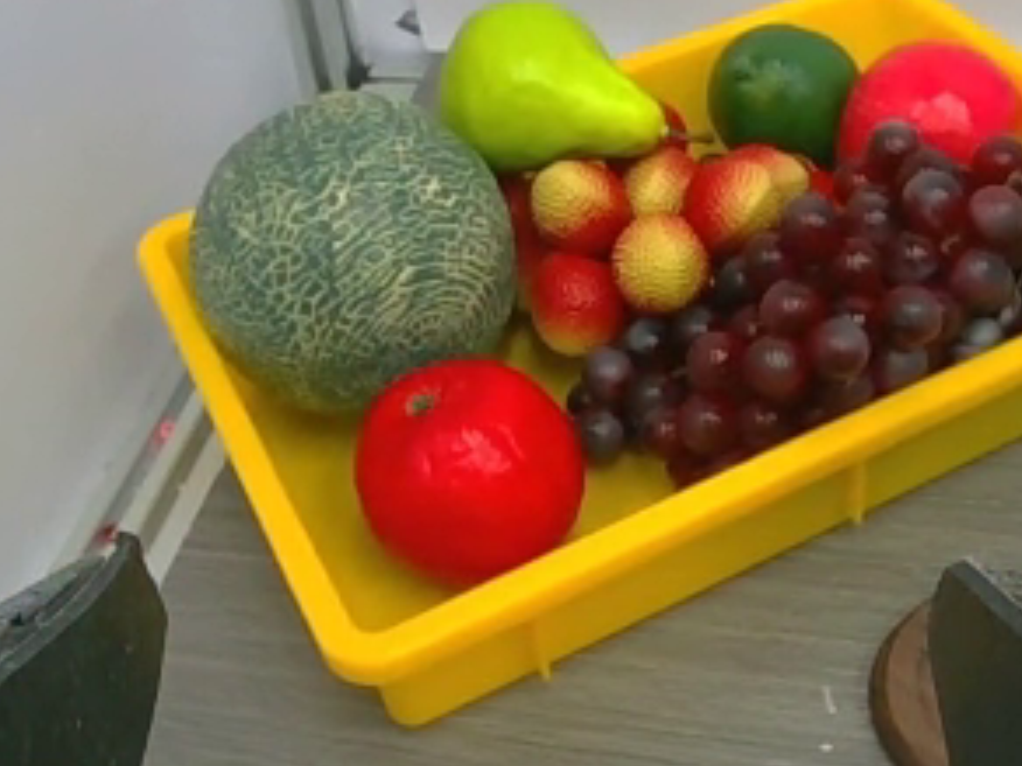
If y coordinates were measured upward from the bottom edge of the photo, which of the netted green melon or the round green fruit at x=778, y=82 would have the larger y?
the round green fruit

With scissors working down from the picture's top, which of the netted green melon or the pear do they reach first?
the pear

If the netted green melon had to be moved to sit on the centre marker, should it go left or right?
right

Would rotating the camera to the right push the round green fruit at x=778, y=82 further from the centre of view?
no

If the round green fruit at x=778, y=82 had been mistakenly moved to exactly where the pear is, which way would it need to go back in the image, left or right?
right

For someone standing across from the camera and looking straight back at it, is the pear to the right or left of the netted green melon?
left

